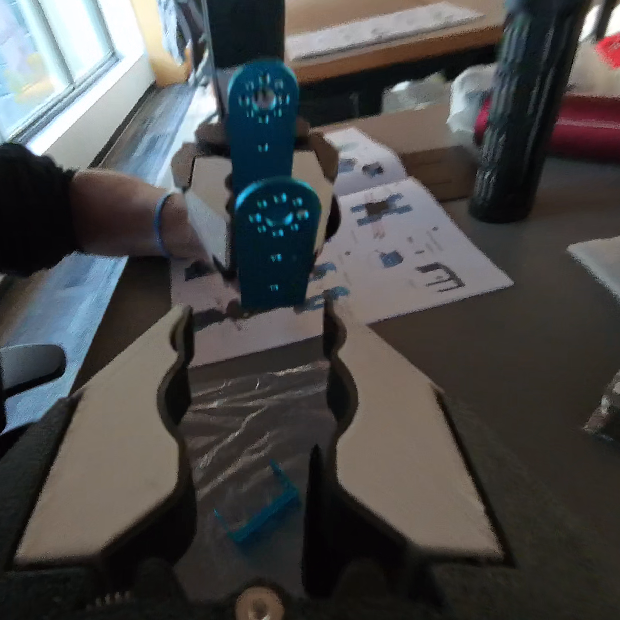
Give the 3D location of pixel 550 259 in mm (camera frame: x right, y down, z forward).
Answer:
(197, -39, 380)

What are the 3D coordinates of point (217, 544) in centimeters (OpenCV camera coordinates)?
(-5.4, 13.4, 21.7)

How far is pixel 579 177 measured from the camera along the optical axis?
1.549ft

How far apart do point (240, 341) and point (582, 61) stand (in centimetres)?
52.1

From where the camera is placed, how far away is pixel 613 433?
0.820 feet

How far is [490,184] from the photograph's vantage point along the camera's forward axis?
1.363 feet

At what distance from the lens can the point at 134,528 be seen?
0.195 feet

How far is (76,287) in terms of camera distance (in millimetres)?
1831

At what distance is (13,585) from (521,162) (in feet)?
1.438

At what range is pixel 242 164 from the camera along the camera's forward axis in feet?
0.551

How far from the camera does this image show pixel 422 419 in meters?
0.087

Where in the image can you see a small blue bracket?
[259, 516]

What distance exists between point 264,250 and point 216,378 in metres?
0.191

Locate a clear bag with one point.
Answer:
(251, 410)

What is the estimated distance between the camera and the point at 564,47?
1.122 feet
